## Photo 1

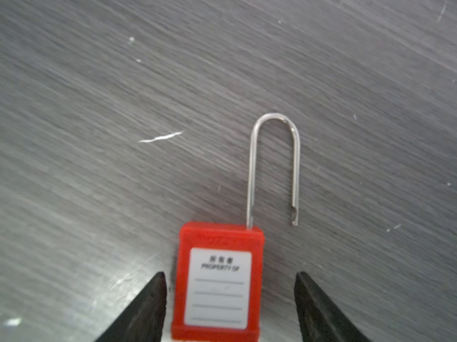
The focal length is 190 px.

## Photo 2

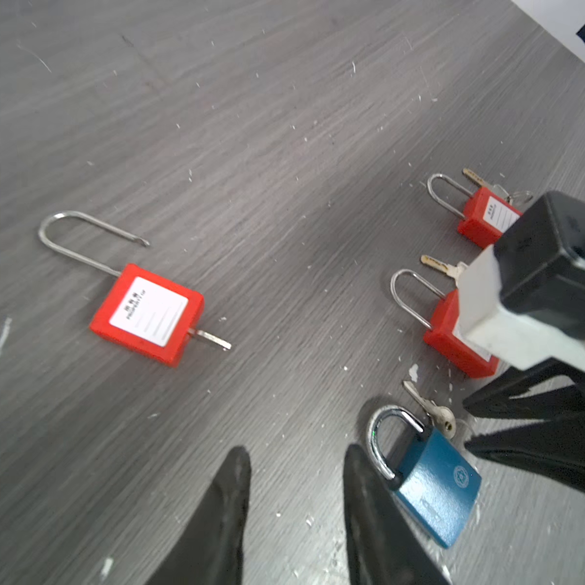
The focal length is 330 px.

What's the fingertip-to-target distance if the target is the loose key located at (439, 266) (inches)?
Looks like 8.2 in.
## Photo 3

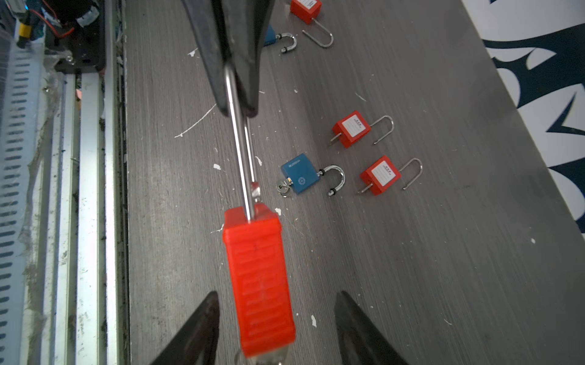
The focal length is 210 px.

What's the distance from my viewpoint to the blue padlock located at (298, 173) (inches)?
11.5 in, roughly.
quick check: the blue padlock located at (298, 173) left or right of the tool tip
Looks like right.
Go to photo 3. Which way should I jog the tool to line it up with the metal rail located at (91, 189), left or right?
Left.
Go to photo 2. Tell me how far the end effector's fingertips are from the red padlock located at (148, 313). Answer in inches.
4.6 in.
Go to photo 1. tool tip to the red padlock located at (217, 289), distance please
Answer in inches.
Approximately 0.3 in.
